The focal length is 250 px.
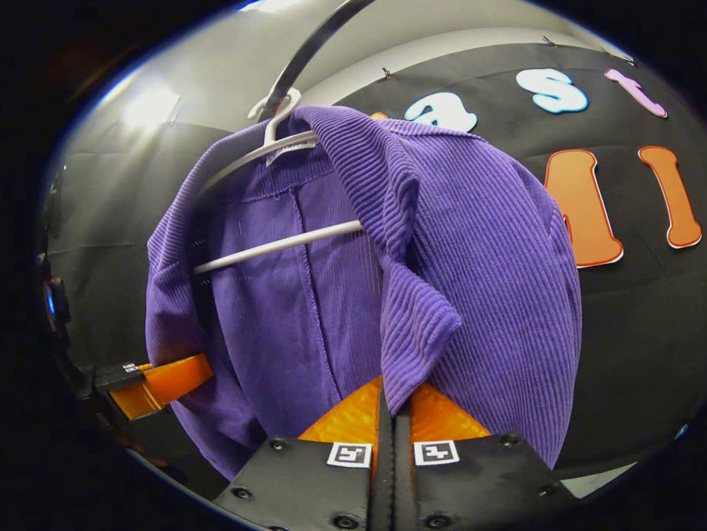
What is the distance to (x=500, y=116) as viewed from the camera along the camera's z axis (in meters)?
0.470

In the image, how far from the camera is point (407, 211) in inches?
4.10

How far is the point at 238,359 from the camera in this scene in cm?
19.2

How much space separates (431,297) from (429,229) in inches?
1.88

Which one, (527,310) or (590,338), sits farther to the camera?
(590,338)

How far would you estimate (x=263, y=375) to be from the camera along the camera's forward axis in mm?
196

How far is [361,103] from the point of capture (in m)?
0.847

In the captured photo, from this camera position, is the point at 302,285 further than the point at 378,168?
Yes

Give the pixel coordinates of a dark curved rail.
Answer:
(313, 50)

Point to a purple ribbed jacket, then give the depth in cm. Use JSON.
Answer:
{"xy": [479, 251], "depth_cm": 11.7}

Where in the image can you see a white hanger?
(275,248)

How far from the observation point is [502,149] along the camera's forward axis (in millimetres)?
477

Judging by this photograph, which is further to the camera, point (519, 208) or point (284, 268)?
point (284, 268)

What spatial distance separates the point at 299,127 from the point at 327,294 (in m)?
0.173

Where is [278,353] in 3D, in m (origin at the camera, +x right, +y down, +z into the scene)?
(-0.070, 0.088, 0.197)

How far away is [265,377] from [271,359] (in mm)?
24

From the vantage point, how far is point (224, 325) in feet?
0.641

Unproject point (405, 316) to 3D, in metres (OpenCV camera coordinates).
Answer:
(0.023, 0.026, 0.105)

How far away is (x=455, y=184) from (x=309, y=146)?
0.428 ft

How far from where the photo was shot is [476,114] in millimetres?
522
